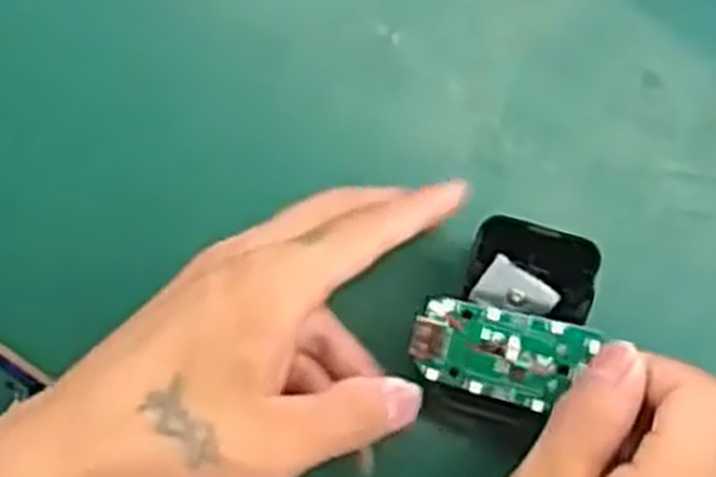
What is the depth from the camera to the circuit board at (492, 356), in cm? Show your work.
Edge pixels: (412, 322), (587, 364)
Real span across the view: about 6.2 cm
Span in the image = sqrt((587 - 412)^2 + (364 - 322)^2) = 180 px
Focal length: about 1020 px
Depth = focal length * real span / span in the image = 1020 * 6.2 / 180 = 35.1 cm
